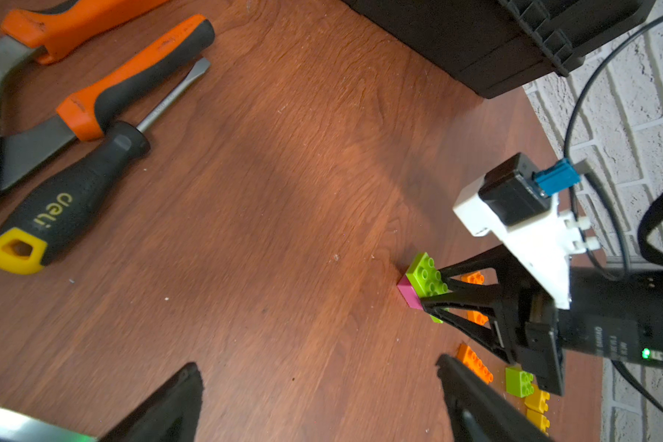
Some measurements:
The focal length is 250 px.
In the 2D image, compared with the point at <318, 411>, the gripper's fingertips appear higher.
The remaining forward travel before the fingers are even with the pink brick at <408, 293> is 142 millimeters.
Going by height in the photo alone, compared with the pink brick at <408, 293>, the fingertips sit lower.
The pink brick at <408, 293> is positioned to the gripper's right.
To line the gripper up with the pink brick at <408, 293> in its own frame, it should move 89 millimeters to the right and 89 millimeters down.
